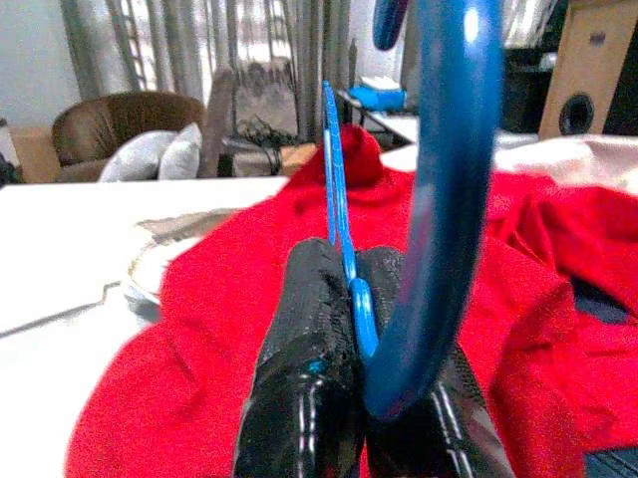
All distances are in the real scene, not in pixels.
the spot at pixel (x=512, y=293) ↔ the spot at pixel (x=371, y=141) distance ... 0.192 m.
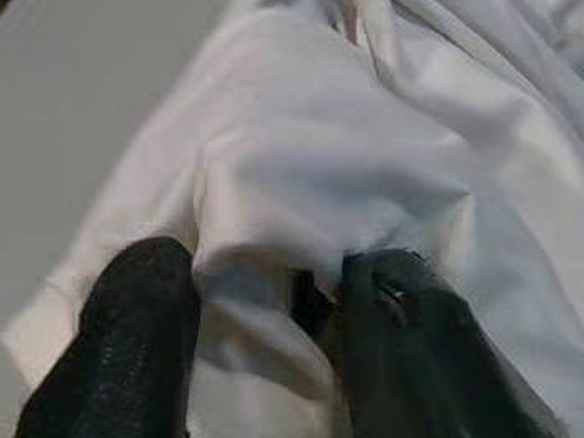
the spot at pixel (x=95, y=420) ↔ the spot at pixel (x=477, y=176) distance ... 0.080 m.
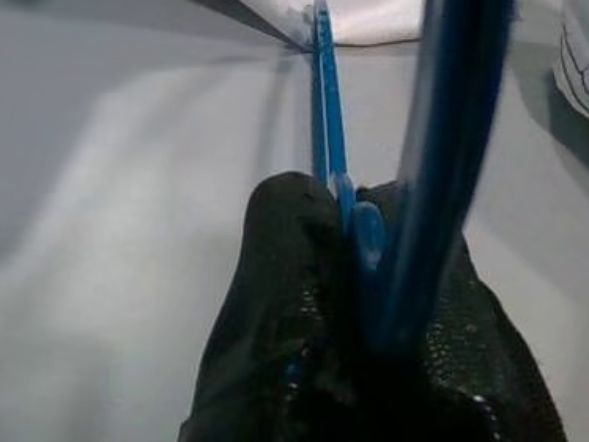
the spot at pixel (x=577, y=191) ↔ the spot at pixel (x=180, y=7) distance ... 0.163 m.
